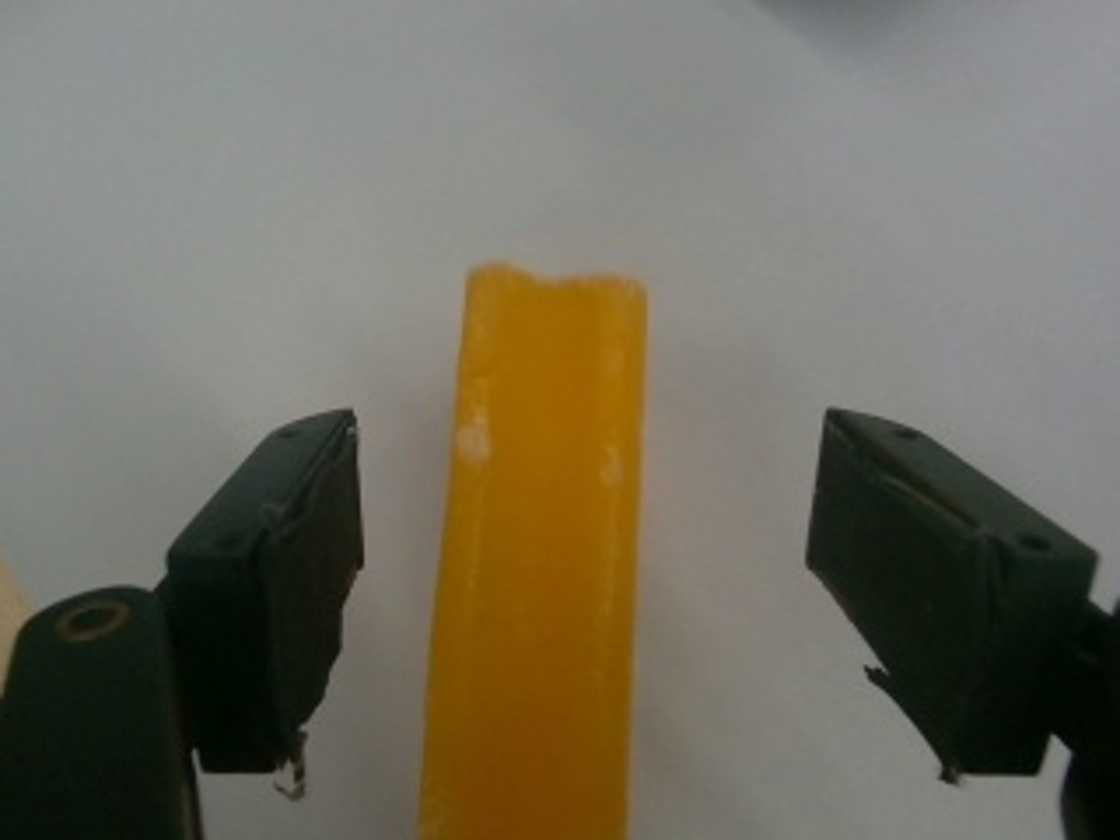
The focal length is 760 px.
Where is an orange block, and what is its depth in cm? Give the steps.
Location: (540, 561)
Endpoints: (442, 552), (634, 559)
Size in the image = sqrt((634 - 442)**2 + (559 - 552)**2) = 192 px
Physical size ~ 2.8 cm
Depth = focal length * physical size / size in the image = 760 * 2.8 / 192 = 11.1 cm
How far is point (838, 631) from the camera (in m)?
0.17
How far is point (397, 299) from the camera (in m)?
0.19
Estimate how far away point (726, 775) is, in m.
0.16
